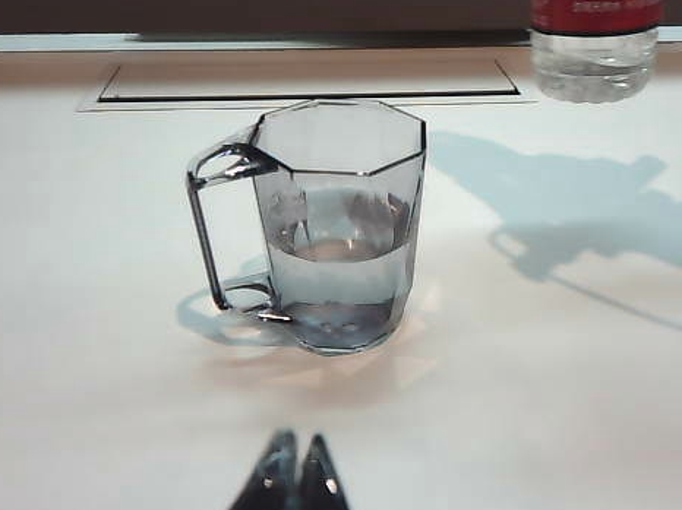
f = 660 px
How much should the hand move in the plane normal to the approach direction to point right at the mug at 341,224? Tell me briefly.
Go 0.3 cm to the left and 6.6 cm down.
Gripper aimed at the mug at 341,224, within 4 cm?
no
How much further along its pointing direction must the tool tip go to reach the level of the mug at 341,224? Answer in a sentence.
Ignoring sideways offset, the mug at 341,224 is ahead of the fingertips along the approach axis by 17.3 cm.
